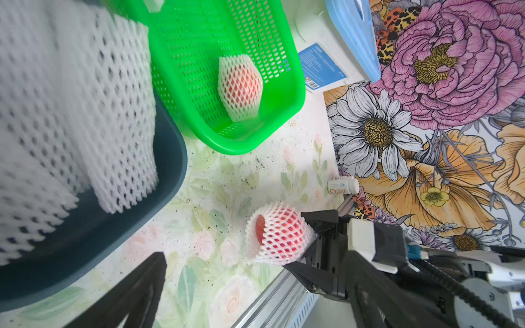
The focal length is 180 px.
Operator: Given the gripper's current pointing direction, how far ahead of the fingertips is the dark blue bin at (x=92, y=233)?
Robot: 2.5 inches
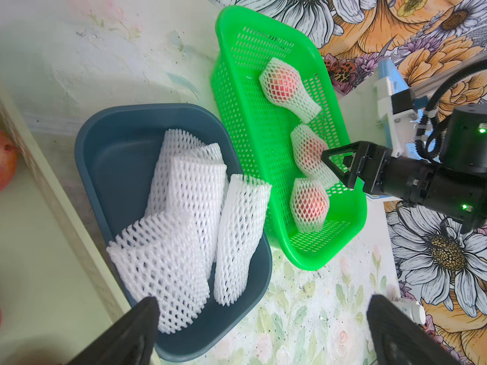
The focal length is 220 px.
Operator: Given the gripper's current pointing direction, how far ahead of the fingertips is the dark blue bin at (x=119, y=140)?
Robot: 7.4 inches
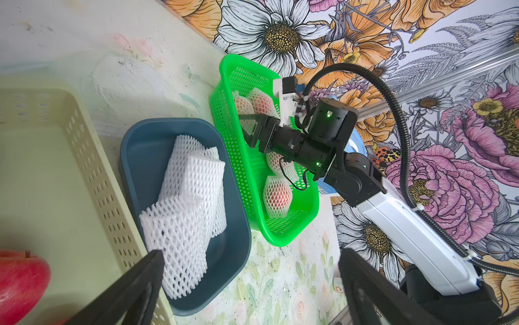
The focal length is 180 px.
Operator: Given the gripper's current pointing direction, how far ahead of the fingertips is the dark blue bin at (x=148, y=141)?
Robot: 8.3 inches
